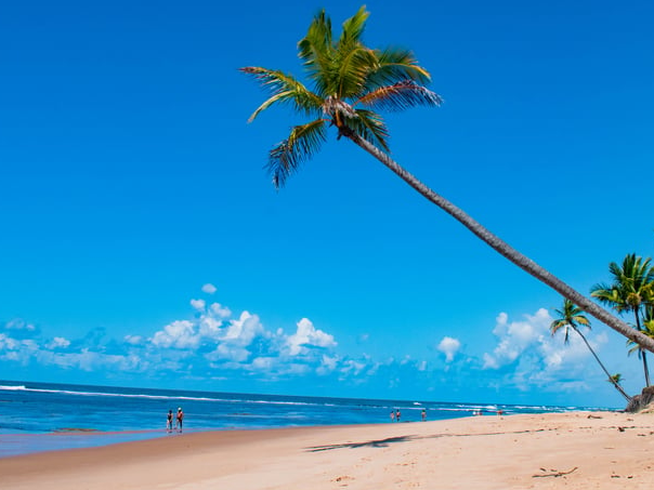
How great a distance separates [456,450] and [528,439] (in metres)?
1.71

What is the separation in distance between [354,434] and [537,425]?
9.09 metres

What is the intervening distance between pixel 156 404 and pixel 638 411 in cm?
6489

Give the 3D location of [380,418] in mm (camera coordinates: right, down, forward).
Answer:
(5490, 17483, 59895)

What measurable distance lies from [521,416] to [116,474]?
18.6 metres

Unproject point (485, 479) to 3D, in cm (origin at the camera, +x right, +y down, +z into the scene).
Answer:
(178, 263, 652)

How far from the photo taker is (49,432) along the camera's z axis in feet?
89.3

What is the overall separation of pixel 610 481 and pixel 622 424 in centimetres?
1161

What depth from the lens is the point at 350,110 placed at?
13.5 m

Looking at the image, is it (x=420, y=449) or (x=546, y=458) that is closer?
(x=546, y=458)

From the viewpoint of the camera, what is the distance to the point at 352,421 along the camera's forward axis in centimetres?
4778

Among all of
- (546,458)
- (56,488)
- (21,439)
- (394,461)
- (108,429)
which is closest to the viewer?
(546,458)

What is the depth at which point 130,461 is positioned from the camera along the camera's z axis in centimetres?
1659

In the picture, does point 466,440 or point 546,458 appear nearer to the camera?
point 546,458

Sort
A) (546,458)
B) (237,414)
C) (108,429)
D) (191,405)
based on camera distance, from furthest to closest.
(191,405), (237,414), (108,429), (546,458)

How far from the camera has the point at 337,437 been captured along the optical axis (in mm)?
23597

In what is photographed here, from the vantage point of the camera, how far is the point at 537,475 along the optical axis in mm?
6448

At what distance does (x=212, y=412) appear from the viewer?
5524cm

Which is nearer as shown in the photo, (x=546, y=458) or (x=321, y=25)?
(x=546, y=458)

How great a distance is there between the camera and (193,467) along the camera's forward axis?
46.9 feet

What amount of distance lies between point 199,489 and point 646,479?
6.55 metres

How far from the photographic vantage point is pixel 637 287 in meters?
35.0

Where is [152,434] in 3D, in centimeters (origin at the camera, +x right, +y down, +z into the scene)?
(-778, 852, 2769)
